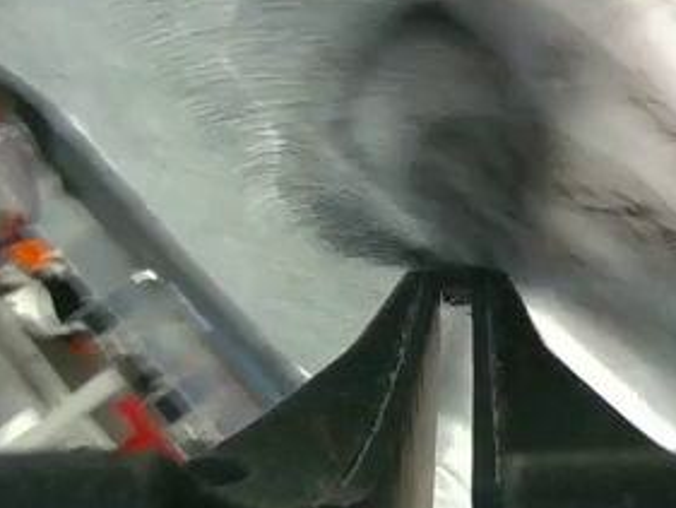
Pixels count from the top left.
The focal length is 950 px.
[INFO] camera depth of the spot at pixel (x=378, y=99) (inches): 6
[INFO] the spot at pixel (x=174, y=326) depth from viewpoint (inches): 24
[INFO] the spot at pixel (x=641, y=131)/the spot at pixel (x=82, y=506) farther from lens: spot at pixel (x=641, y=131)
[INFO] the spot at pixel (x=636, y=273) distance from viewpoint (inches): 5
[INFO] estimated depth of the spot at pixel (x=111, y=355) (inches): 40
[INFO] sensor-to-spot at pixel (x=501, y=32) distance (inches): 4
